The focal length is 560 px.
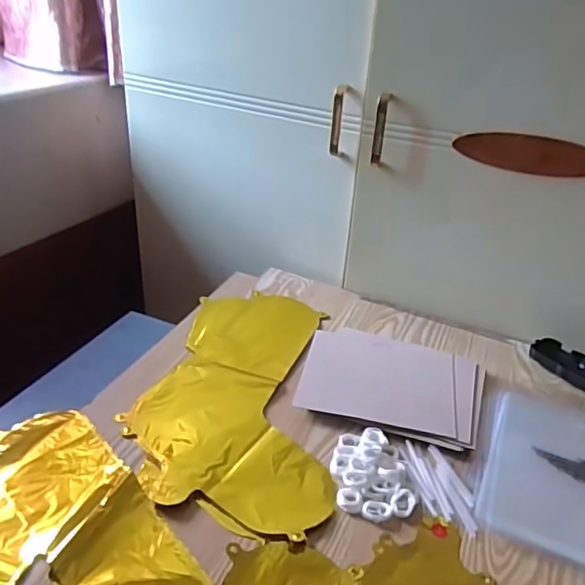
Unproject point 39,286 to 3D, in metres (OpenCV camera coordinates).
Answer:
(-0.557, -0.013, 1.228)

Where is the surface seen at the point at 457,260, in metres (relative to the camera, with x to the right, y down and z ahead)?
(0.254, -0.049, 0.859)

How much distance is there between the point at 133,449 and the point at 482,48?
0.97 meters

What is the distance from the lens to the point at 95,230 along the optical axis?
131.8 cm

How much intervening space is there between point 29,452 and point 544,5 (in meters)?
1.10

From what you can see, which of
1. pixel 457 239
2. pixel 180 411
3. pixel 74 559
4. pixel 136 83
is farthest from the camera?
pixel 136 83

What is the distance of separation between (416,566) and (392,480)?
9.1 centimetres

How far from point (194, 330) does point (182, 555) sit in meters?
0.36

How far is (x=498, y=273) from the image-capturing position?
0.85 meters

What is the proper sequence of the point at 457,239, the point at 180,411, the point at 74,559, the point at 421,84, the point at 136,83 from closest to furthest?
1. the point at 74,559
2. the point at 180,411
3. the point at 457,239
4. the point at 136,83
5. the point at 421,84

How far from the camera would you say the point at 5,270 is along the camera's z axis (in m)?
1.14

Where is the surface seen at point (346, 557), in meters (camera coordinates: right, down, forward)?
(0.050, 0.246, 0.519)

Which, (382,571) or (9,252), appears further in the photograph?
(9,252)

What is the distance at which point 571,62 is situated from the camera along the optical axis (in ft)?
3.41

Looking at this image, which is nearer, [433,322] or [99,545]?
[99,545]

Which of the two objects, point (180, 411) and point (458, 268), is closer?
point (180, 411)

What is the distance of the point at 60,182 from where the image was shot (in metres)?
1.18

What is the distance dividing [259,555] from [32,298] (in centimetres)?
91.5

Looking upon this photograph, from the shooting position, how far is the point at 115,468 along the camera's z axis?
58.6 centimetres

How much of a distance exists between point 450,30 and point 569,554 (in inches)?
37.18

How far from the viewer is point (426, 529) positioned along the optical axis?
1.809 ft

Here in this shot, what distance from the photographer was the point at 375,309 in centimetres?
90.4

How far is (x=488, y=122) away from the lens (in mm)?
1159
